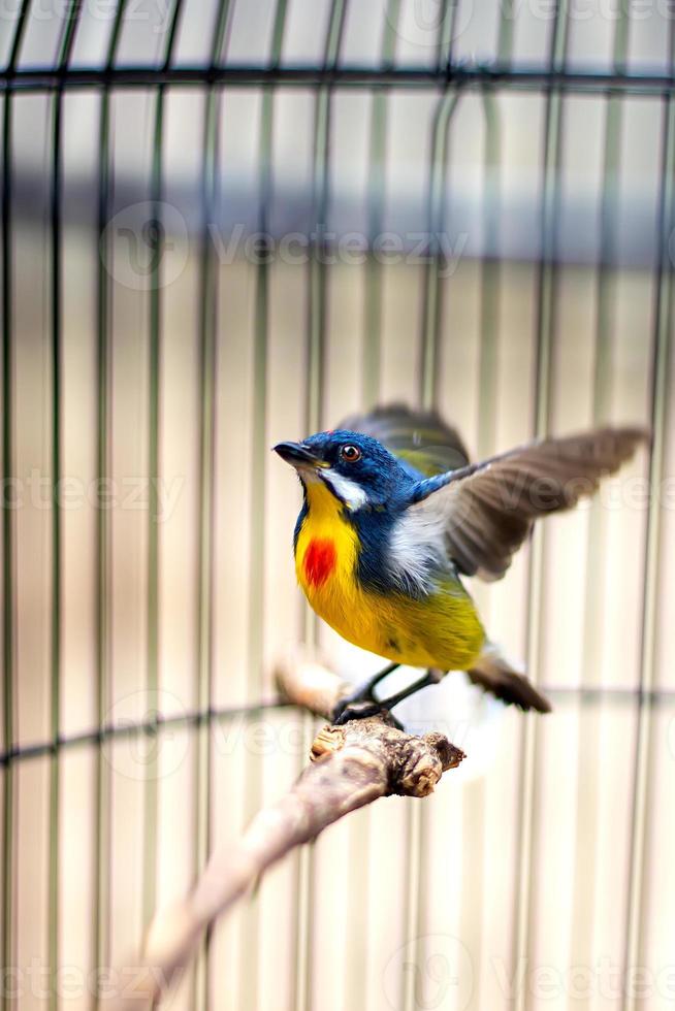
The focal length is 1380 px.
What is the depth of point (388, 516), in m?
0.31
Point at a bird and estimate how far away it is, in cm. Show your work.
Pixel: (427, 540)
Opposite edges: (331, 626), (641, 428)
Span in the image = √((641 - 331)² + (626 - 428)²) = 368 px
Real span ≈ 8.4 cm
Depth = focal length · real span / span in the image = 1380 · 8.4 / 368 = 31.5 cm
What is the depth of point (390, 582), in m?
0.31
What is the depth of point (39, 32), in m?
0.47
